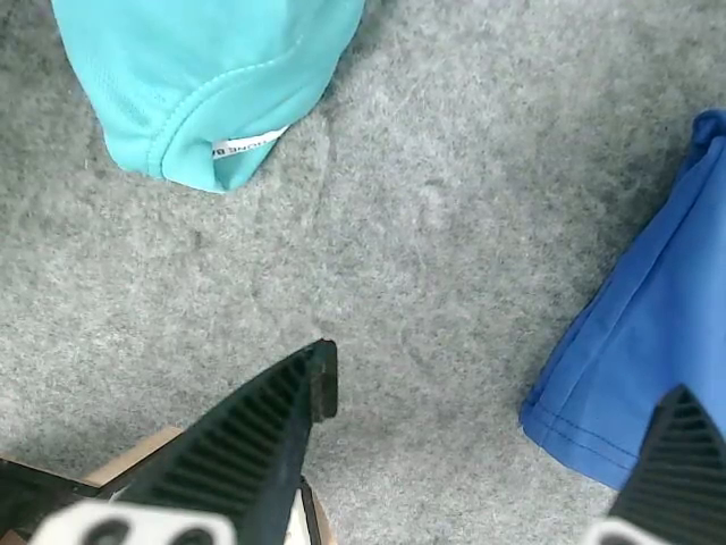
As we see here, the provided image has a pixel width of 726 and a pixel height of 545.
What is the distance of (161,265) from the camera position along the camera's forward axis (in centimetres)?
21.9

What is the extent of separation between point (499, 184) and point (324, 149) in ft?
0.237

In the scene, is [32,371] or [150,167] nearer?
[150,167]

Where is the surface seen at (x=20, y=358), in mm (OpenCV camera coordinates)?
(-162, 39, 234)

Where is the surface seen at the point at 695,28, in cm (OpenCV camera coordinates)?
(11.9, -9.1, 18.9)

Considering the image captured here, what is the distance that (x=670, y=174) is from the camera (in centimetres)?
20.8

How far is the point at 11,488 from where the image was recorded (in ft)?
0.825

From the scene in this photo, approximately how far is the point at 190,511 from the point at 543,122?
181 millimetres

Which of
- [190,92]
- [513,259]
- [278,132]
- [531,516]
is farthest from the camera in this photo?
[531,516]

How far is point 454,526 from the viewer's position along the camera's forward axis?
0.278 meters

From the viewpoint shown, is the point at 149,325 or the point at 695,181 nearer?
the point at 695,181

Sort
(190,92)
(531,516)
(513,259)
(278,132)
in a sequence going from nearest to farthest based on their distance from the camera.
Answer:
(190,92)
(278,132)
(513,259)
(531,516)

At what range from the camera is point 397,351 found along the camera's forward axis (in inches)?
9.33

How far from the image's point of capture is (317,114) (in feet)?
0.648

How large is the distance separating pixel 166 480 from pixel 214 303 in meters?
0.152

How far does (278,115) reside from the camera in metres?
0.187

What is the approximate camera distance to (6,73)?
0.190m

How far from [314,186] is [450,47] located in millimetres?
74

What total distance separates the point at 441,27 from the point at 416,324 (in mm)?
121

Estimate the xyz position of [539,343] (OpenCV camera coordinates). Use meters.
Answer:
(0.076, 0.033, 0.237)

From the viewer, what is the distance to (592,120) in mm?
200

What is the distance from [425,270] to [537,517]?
6.20 inches

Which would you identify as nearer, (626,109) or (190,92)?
(190,92)
